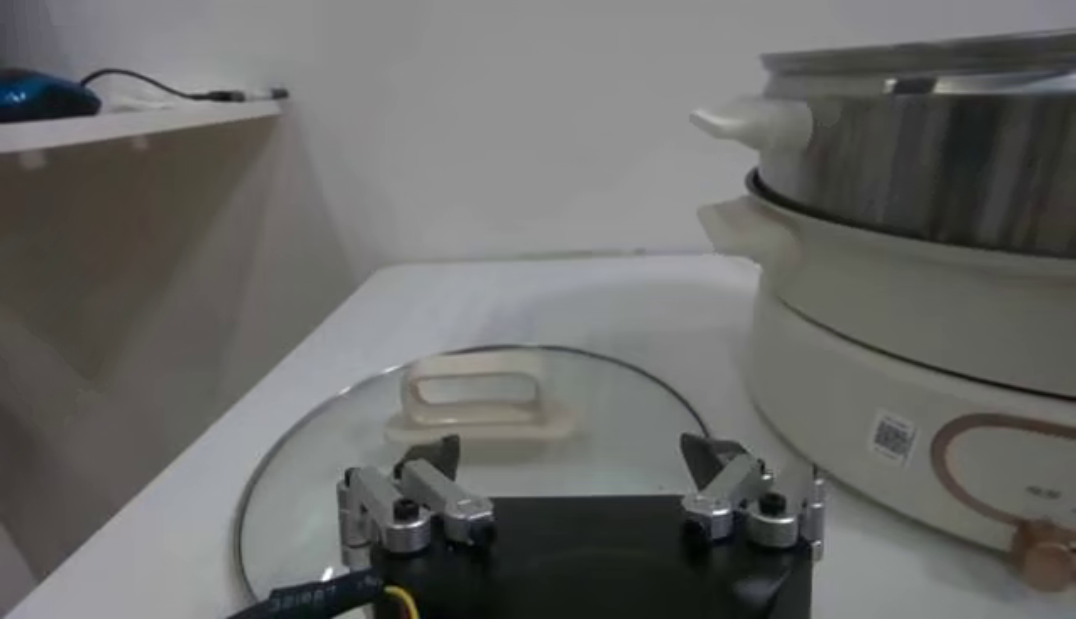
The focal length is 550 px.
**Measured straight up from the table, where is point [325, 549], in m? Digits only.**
0.000

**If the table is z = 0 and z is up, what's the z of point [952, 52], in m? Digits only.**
0.219

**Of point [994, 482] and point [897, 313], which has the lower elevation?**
point [994, 482]

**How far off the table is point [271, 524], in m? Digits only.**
0.000

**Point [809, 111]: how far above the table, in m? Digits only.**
0.196

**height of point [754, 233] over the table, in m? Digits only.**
0.134

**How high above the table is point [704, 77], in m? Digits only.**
0.195

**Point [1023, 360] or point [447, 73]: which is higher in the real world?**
point [447, 73]

